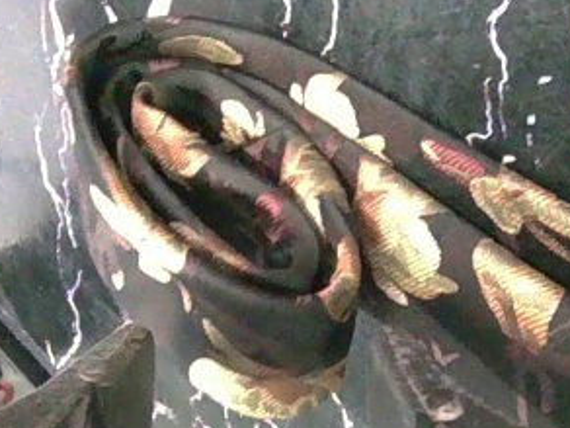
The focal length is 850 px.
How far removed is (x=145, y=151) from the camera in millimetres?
173

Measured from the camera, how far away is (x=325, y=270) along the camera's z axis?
6.11 inches

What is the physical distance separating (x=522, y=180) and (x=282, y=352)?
5.2 centimetres

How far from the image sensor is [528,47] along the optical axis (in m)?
0.143

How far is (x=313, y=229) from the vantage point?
0.522 ft

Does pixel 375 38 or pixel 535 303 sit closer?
pixel 535 303

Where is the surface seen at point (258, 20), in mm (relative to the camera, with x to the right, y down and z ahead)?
(-6, -42, 188)

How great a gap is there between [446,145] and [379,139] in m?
0.014

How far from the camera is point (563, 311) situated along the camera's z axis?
0.140 meters

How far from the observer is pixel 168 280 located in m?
0.155

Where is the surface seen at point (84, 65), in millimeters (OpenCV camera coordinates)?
(-42, -31, 181)

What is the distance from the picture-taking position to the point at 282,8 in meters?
0.182

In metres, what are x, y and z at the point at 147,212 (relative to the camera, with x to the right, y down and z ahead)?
(-0.026, 0.000, 0.159)

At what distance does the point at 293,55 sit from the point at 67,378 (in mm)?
88

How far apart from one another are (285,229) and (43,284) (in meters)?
0.187

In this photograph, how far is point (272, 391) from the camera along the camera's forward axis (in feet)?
0.502

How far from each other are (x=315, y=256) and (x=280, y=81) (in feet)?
0.135

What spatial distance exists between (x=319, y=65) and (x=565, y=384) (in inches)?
3.09

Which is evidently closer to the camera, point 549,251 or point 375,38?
point 549,251

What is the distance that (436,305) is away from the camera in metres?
0.159
